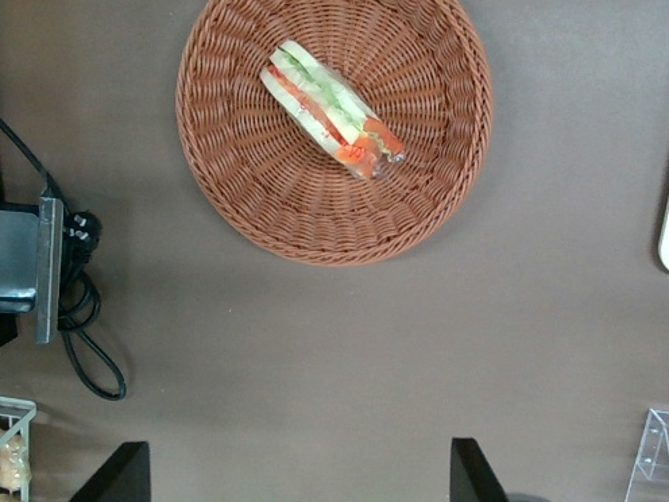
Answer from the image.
### Estimate how far from the lens the spot at pixel [313, 355] is. Report lengths in millimetres. Tell me briefly.
610 mm or so.

### Which is at less depth: the sandwich at [331, 114] or the round reddish-brown wicker basket at [263, 192]? Tell me briefly.
The sandwich is the nearer one.

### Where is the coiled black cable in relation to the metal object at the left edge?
Next to it, on its right

### What's the depth of the spot at pixel [213, 209] in this frame? Report lengths in millimetres. Tell me briefly.
Its depth is about 573 mm.

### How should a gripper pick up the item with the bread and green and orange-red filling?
Grip it gently across its narrow width so the soft bread and filling aren't crushed.

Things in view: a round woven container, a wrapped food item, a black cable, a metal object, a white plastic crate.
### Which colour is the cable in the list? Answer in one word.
Black

